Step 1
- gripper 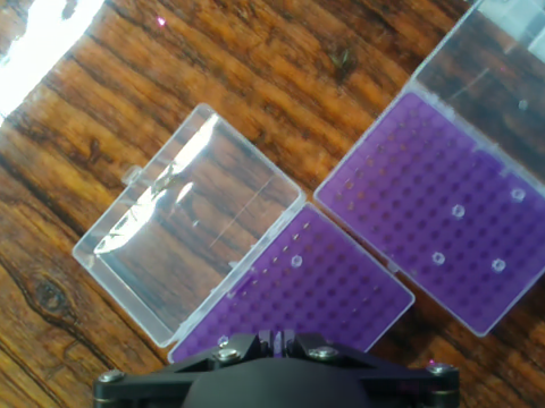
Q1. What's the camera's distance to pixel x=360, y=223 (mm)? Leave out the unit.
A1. 284

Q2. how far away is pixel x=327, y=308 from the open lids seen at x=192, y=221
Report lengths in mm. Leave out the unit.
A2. 107

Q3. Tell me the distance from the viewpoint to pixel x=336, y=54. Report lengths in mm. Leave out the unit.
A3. 325

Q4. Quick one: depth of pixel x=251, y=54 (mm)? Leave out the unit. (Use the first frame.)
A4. 329

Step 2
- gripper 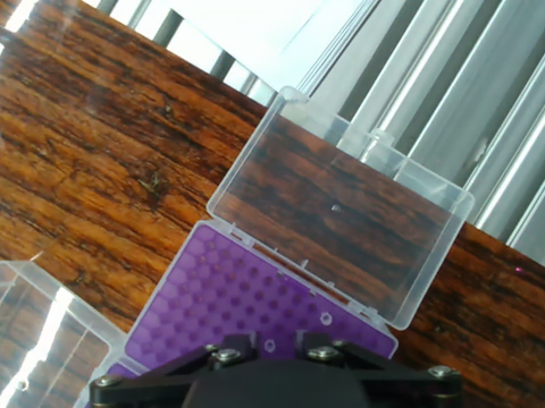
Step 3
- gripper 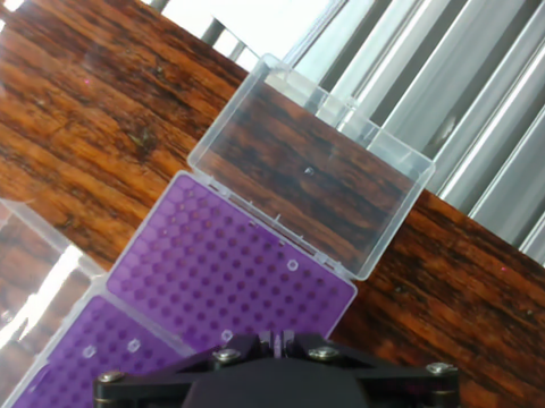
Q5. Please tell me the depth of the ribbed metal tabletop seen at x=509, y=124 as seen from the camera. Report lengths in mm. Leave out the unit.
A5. 328

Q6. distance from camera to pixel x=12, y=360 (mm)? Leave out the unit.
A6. 338

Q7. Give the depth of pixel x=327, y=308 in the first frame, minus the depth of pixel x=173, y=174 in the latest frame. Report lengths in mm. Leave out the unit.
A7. -46

